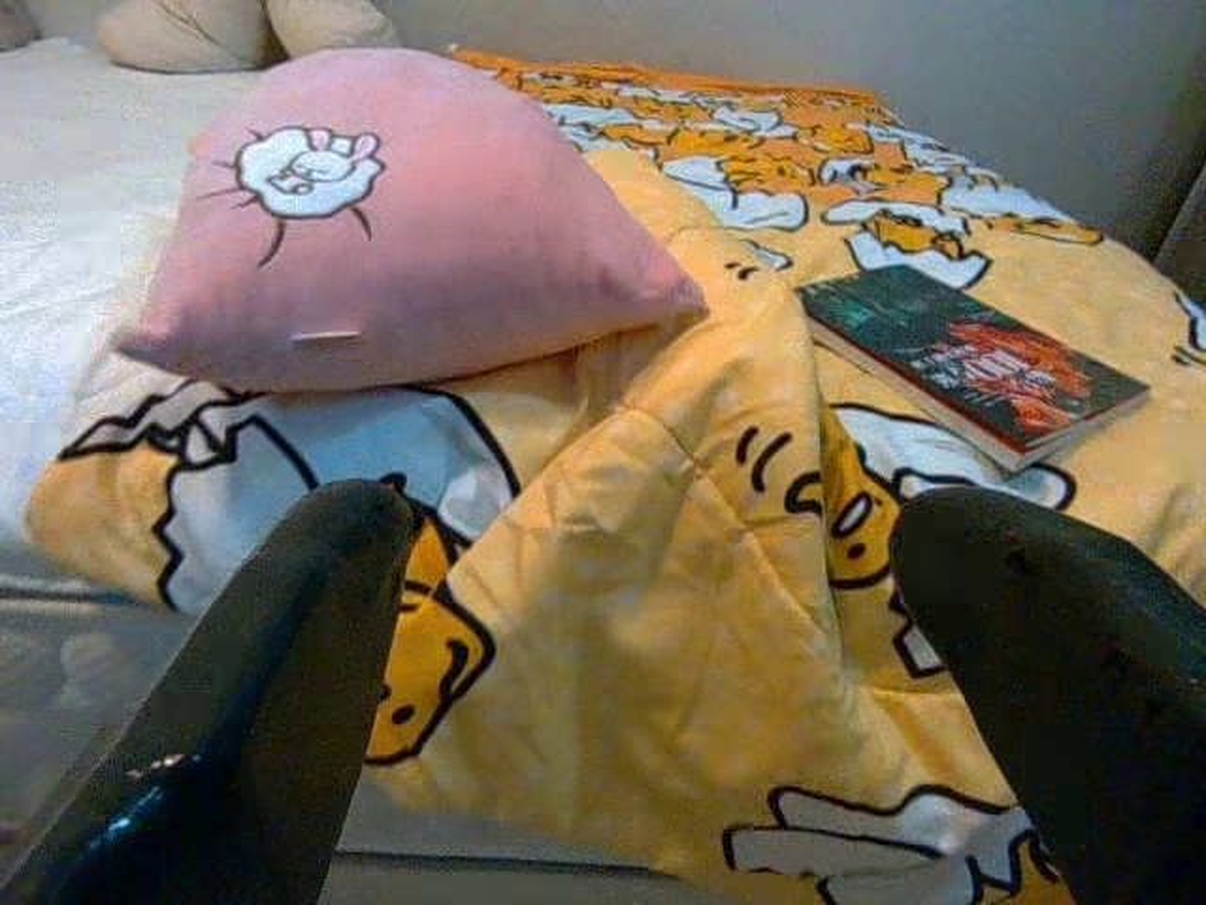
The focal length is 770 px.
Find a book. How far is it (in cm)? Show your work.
Position in the image: (1014, 391)
Endpoints: (801, 289), (1086, 431)
Size in the image = √((1086 − 801)² + (431 − 289)²) = 318 px
Real size ≈ 20.5 cm
Depth = focal length × real size / size in the image = 770 × 20.5 / 318 = 49.6 cm
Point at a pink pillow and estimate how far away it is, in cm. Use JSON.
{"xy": [391, 221], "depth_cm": 35.7}
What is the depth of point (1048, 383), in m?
0.48
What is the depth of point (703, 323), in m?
0.41
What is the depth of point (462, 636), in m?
0.36
